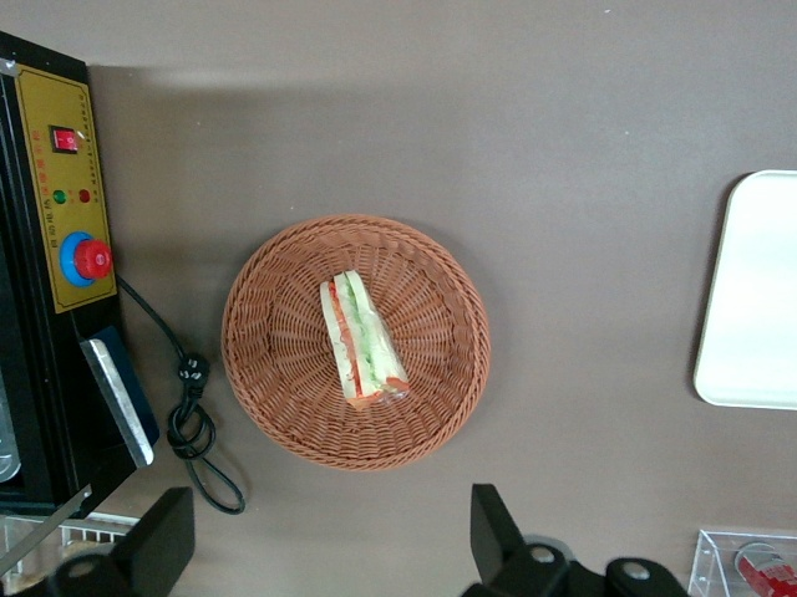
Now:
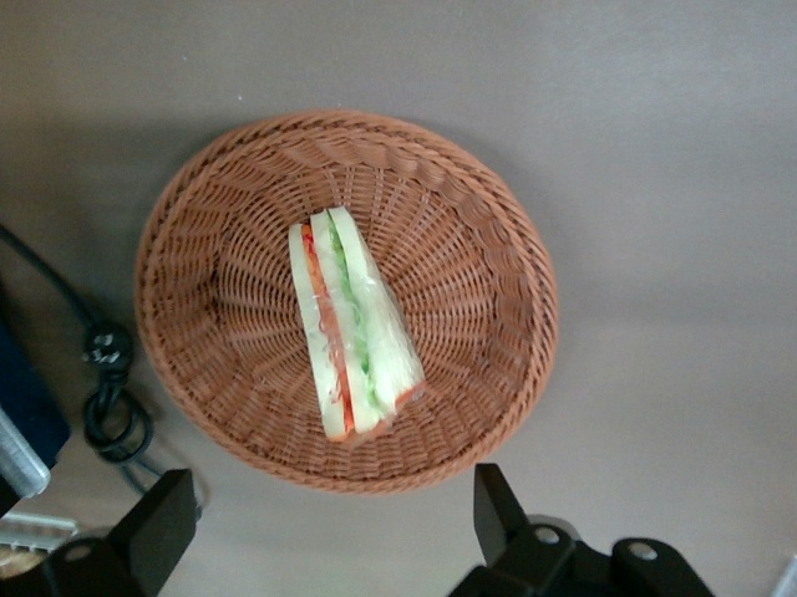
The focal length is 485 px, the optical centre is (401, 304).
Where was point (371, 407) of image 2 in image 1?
[372, 381]
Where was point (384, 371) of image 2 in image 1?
[379, 362]
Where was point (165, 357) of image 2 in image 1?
[237, 369]
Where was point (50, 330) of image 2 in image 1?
[152, 360]
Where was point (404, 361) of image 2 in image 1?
[391, 359]
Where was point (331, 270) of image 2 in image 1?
[347, 306]
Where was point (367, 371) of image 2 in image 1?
[370, 362]
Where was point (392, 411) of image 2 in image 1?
[385, 384]
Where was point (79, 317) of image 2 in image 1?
[173, 351]
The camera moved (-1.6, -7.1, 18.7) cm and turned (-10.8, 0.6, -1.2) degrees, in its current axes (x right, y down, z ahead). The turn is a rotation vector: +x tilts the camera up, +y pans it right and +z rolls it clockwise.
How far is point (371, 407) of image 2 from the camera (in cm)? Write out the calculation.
In image 1: (372, 381)
Lens distortion: small
With the camera's turn undone = (372, 381) rotated by (10.8, -0.6, 1.2) degrees = (367, 288)
Parallax in y = 288 − 407 = -119 px
Pixels from centre = 288 − 304 = -16 px
Depth = (focal length × move down − pixels from centre × move ahead) ÷ parallax = (485 × (-7.1) − (-16) × 18.7) ÷ (-119) = (-3443.5 − (-299.2)) ÷ (-119) = -3144.3 ÷ (-119) = 26.4 cm
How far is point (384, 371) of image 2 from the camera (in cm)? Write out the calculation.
In image 1: (379, 362)
Lens distortion: small
With the camera's turn undone = (379, 362) rotated by (10.8, -0.6, 1.2) degrees = (374, 270)
Parallax in y = 270 − 371 = -101 px
Pixels from centre = 270 − 304 = -34 px
Depth = (focal length × move down − pixels from centre × move ahead) ÷ parallax = (485 × (-7.1) − (-34) × 18.7) ÷ (-101) = (-3443.5 − (-635.8)) ÷ (-101) = -2807.7 ÷ (-101) = 27.8 cm
